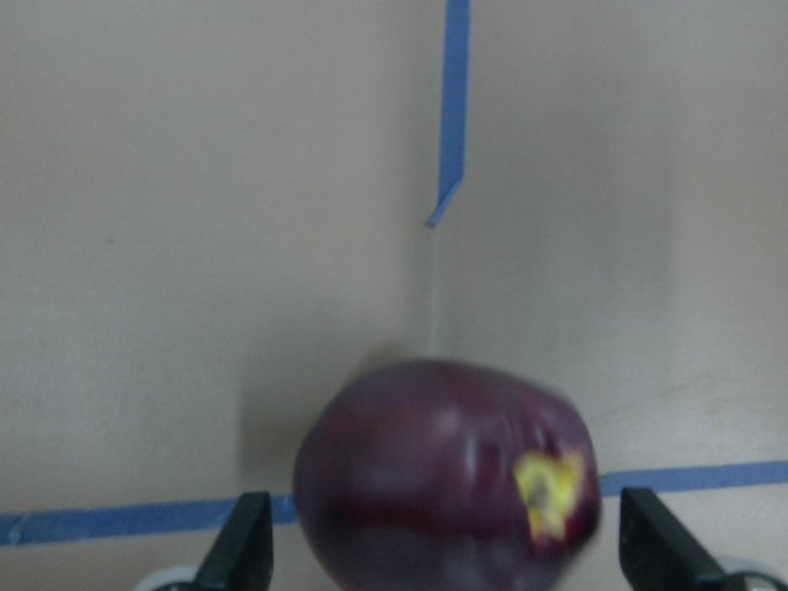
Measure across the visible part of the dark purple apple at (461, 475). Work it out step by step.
Physical size: about 9.5 cm
Endpoints: (294, 475), (596, 475)
Size in pixels = 596 - 294 = 302 px
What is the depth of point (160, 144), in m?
0.187
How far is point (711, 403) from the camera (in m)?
0.244
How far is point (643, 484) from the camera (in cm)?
23.5
